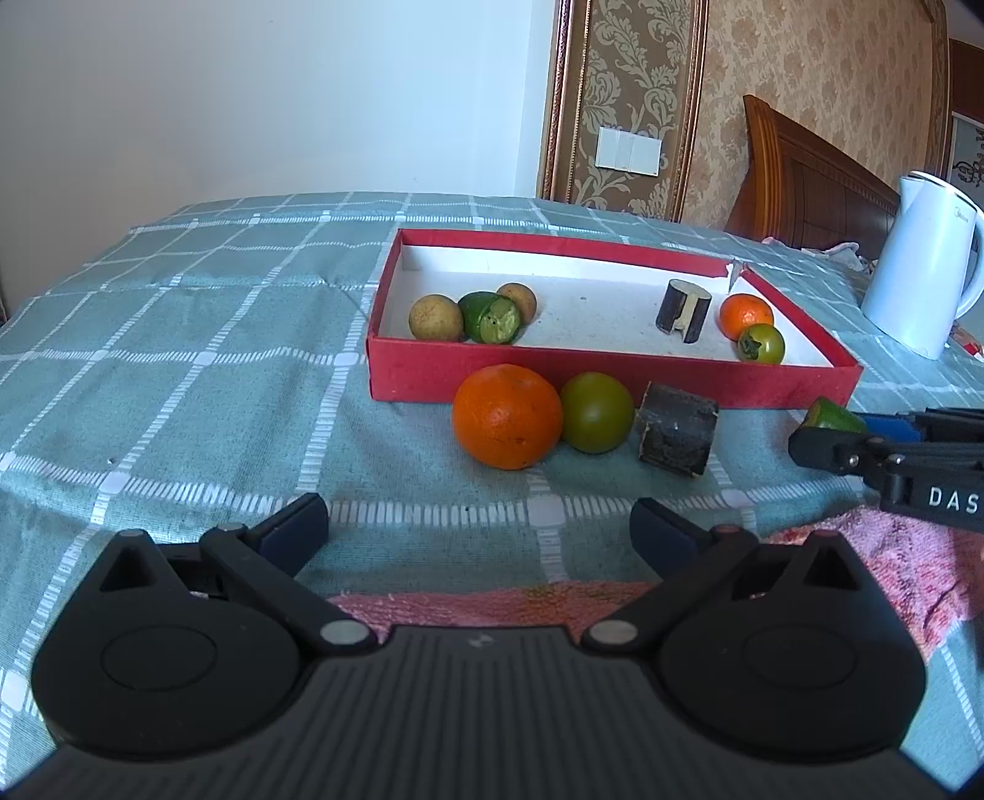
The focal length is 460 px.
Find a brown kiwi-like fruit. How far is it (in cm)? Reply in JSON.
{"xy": [517, 293], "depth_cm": 27.0}
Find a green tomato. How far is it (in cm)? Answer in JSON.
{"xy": [599, 409], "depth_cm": 18.1}
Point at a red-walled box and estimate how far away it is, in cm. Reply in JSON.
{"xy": [599, 293], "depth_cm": 34.7}
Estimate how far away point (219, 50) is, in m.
0.556
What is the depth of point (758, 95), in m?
0.912
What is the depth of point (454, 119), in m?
0.791
